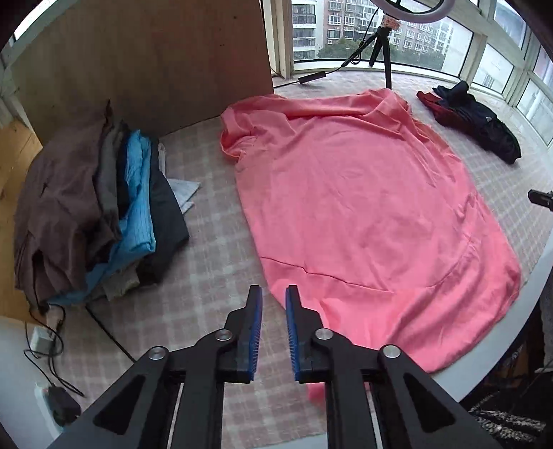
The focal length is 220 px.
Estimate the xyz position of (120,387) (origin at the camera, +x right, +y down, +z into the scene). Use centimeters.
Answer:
(-4.9, 5.1, 4.1)

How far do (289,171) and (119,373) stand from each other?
1.273ft

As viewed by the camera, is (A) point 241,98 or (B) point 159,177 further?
(A) point 241,98

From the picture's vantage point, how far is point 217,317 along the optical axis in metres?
0.228

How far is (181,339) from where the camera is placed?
21.5 cm

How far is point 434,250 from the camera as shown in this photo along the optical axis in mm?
248

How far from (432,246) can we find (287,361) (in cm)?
24.5

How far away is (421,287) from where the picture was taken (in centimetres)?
22.6

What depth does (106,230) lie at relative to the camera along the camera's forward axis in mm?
165

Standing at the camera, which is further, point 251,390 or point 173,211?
point 173,211

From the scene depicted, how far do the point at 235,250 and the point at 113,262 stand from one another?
0.493ft

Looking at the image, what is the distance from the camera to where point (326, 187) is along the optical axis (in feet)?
0.985

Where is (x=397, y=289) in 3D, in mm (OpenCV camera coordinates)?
(148, 78, 229)

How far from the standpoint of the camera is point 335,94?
1.430ft

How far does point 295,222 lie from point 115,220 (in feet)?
0.700

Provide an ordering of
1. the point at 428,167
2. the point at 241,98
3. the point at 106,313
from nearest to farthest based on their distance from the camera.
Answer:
1. the point at 106,313
2. the point at 428,167
3. the point at 241,98

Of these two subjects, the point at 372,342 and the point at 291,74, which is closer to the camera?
the point at 372,342

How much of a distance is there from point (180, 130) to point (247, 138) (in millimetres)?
153

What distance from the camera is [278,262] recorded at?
254 millimetres

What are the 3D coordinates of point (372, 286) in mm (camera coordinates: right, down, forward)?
(114, 72, 233)

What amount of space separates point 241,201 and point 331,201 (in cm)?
12.3

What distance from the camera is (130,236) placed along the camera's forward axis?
0.208 m

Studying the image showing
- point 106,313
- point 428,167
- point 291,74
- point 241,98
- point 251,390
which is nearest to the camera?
point 251,390
